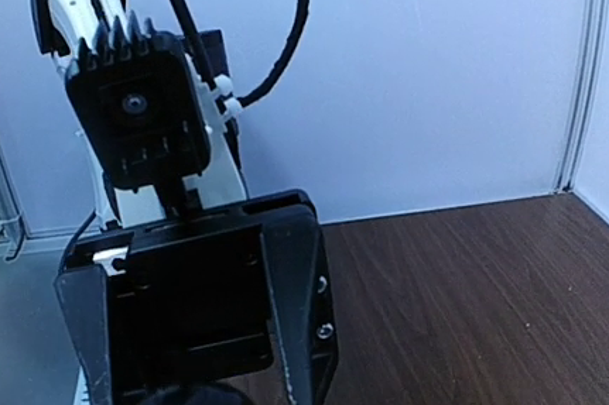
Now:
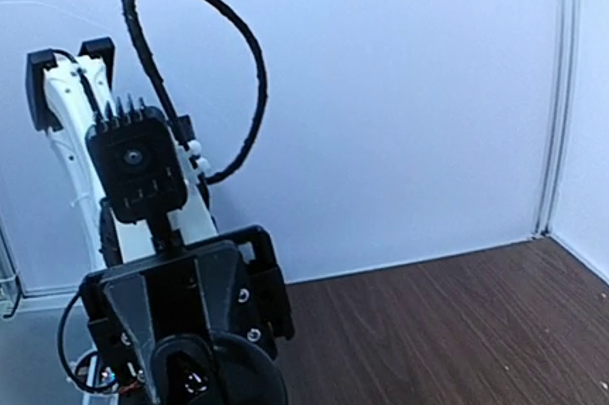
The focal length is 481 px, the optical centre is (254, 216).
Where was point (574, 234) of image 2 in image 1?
[597, 193]
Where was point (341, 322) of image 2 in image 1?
[356, 268]
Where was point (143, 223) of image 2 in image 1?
moved
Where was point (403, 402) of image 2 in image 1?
[420, 356]
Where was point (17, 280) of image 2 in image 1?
[21, 220]
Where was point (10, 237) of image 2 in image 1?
[14, 177]
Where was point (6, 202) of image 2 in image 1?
[9, 140]
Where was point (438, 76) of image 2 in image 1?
[464, 18]
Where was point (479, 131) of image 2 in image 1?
[505, 78]
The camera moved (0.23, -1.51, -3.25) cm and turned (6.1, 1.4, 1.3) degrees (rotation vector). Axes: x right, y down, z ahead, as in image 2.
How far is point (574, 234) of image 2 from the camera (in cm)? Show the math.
Same point in image 1: (597, 193)
Lens distortion: too large to triangulate
Depth ≈ 78.1 cm
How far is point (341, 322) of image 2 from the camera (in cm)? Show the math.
Same point in image 1: (356, 268)
Lens distortion: small
Without the rotation = (356, 268) rotated by (-6.1, -1.4, -1.3) degrees = (347, 318)
Shift in x = 347 − 341 = 6 px, too small to triangulate
Depth ≈ 66.6 cm
